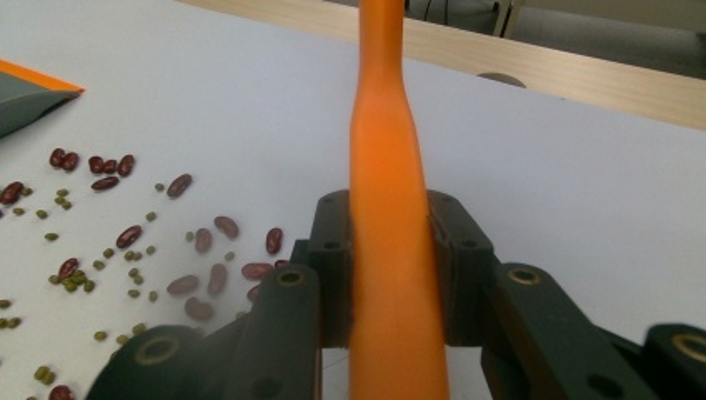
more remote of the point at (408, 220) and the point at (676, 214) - the point at (676, 214)
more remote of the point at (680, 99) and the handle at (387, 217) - the point at (680, 99)
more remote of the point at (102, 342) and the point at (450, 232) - the point at (102, 342)
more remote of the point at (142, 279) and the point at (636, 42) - the point at (636, 42)
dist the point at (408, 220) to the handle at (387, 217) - 0.005 meters
